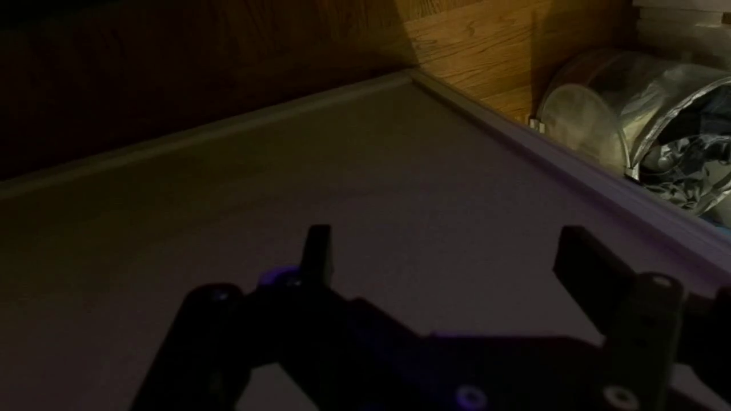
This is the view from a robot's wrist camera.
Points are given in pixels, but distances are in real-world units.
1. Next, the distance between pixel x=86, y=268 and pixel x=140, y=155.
0.532 m.
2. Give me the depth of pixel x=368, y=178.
0.767 m.
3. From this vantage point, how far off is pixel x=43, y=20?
1.058 m.
